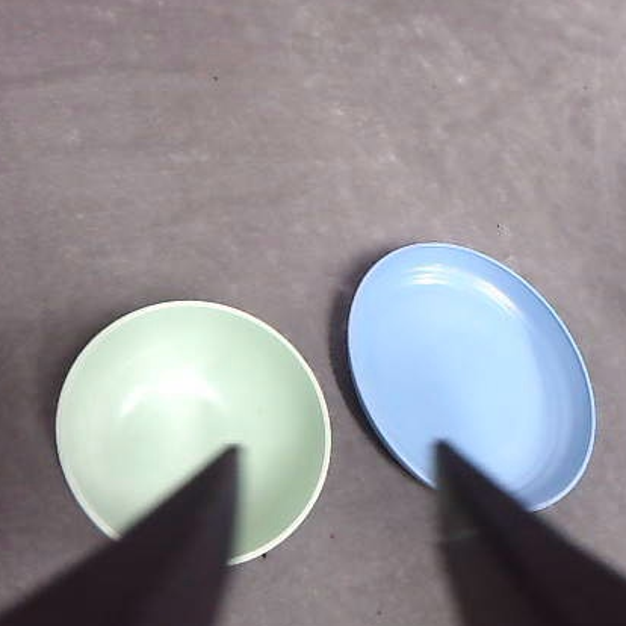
**Would the gripper still be short of the green bowl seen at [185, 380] after advancing 200 mm in the direction it points?
Options: No | Yes**
Yes

**For this image, determine the depth of the blue plate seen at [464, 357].
Options: 281 mm | 159 mm | 498 mm | 90 mm**
498 mm

**Check whether the green bowl lies right of the TCP.
Options: No | Yes**
No

**Must the jaws be moved left so they line up with the blue plate?
Options: Yes | No**
No

